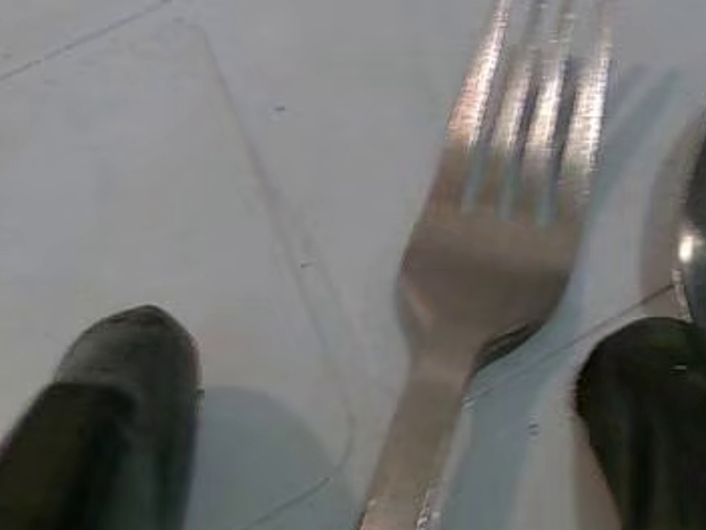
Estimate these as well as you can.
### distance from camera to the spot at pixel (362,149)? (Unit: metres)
0.134 m

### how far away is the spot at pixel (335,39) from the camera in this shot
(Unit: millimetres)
152 mm

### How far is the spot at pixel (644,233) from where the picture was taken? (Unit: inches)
4.7 in

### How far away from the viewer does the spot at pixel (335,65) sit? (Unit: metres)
0.148 m

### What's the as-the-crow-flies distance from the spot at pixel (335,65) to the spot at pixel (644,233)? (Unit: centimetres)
6.2 cm

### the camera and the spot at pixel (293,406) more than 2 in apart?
yes

